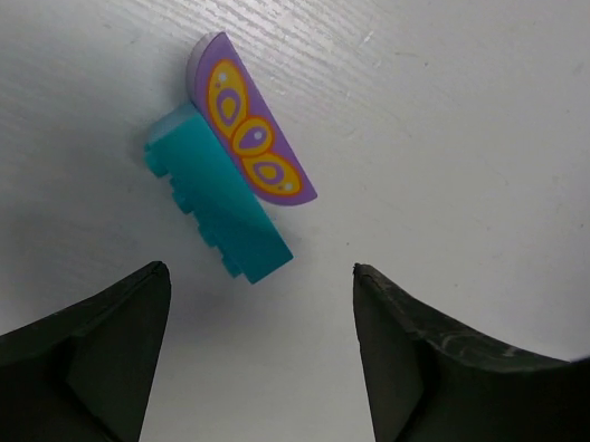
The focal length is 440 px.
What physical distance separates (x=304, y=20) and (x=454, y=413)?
146 millimetres

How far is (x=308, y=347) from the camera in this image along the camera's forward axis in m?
0.22

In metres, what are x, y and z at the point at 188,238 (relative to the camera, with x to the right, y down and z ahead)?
(-0.045, 0.007, 0.181)

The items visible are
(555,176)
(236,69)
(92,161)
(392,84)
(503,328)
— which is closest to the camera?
(236,69)

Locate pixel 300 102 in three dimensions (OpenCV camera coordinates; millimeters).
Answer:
(2, -48, 176)

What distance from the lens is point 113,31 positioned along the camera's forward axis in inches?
5.76

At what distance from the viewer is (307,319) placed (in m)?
0.22

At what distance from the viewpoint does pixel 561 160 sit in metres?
0.23

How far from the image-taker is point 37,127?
0.15 meters

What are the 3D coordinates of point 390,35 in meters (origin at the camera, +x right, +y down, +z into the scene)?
(0.038, -0.075, 0.178)

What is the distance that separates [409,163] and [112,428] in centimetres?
15.9

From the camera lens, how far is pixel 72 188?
160 mm

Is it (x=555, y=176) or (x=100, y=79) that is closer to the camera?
(x=100, y=79)

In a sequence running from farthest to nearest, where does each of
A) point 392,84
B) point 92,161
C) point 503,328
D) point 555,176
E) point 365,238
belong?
point 503,328
point 555,176
point 365,238
point 392,84
point 92,161

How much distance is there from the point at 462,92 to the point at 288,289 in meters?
0.12

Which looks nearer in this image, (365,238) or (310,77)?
(310,77)

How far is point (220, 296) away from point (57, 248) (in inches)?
2.77

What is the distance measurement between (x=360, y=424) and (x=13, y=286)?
0.649 feet

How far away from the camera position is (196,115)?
13.5 cm

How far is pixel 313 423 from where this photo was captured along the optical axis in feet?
0.80

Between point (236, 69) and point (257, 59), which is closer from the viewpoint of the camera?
point (236, 69)

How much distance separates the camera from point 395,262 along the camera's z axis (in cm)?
22.1

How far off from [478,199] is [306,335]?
11.0 cm
